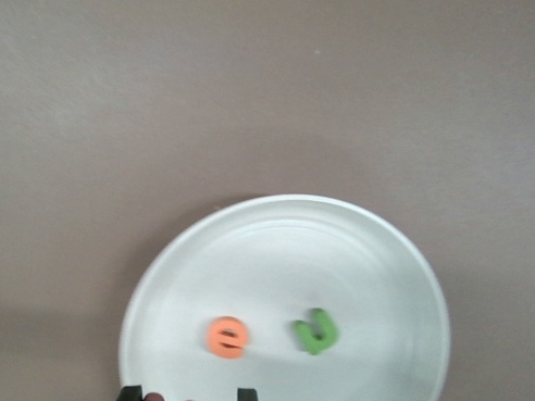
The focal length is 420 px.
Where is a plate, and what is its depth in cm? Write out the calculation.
Location: (265, 261)
Edges: (144, 275), (447, 366)
Size in the image = √((447 - 144)² + (366 - 275)²) = 316 px
True size ≈ 19.2 cm
Distance = focal length · true size / size in the image = 420 · 19.2 / 316 = 25.5 cm
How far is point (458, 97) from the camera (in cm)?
25.3
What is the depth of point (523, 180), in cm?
26.6
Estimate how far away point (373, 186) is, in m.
0.261
